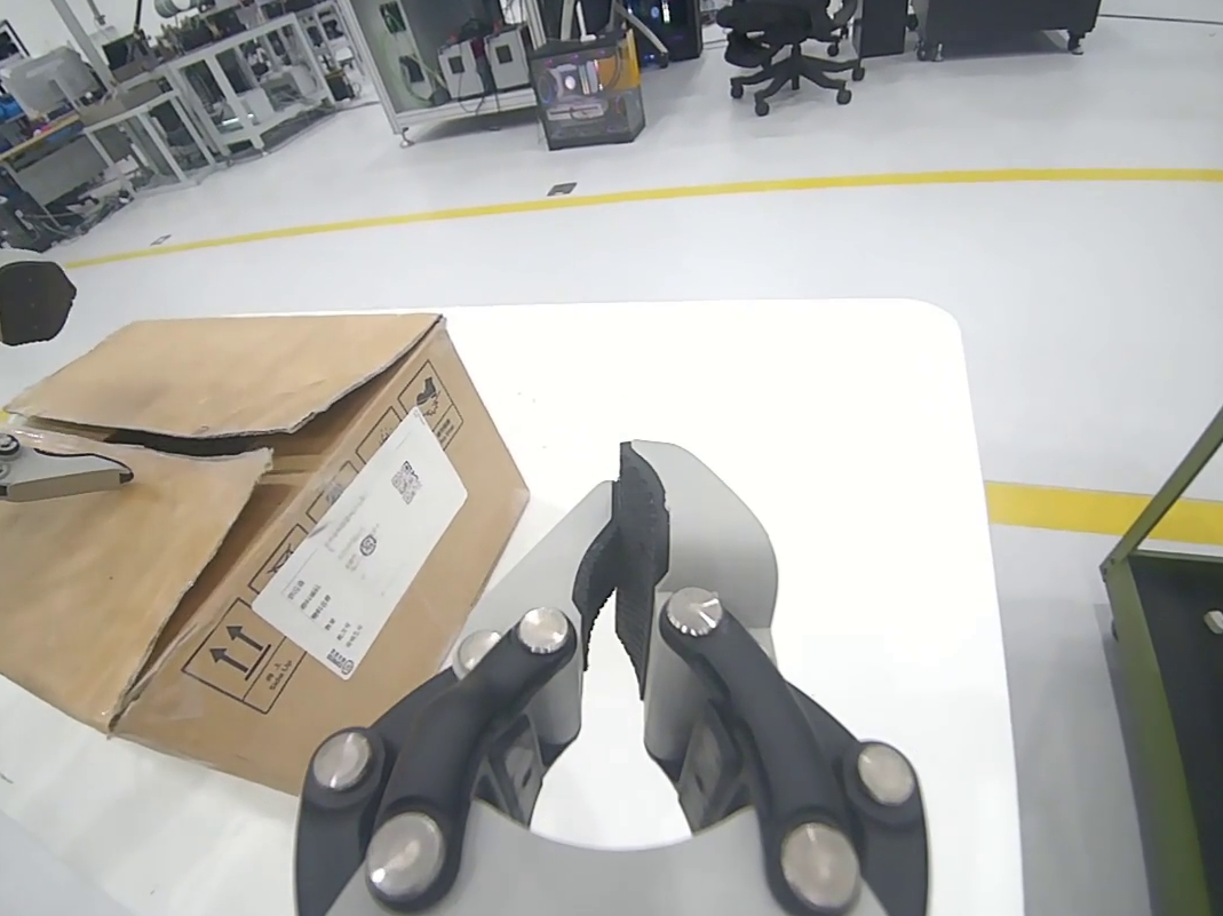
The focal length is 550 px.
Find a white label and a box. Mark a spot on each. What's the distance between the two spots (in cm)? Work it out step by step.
White label: pixel (349, 575), depth ≈ 27.0 cm
Box: pixel (135, 605), depth ≈ 21.0 cm
Gap in the image plane ≈ 5.7 cm
Depth gap = 27.0 - 21.0 = 6.0 cm
Distance = √(gap in the image plane² + depth gap²) = √(5.7² + 6.0²) = 8.3 cm
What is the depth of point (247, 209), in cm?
309.1
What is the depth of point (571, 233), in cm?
205.9
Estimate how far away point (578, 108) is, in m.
2.483
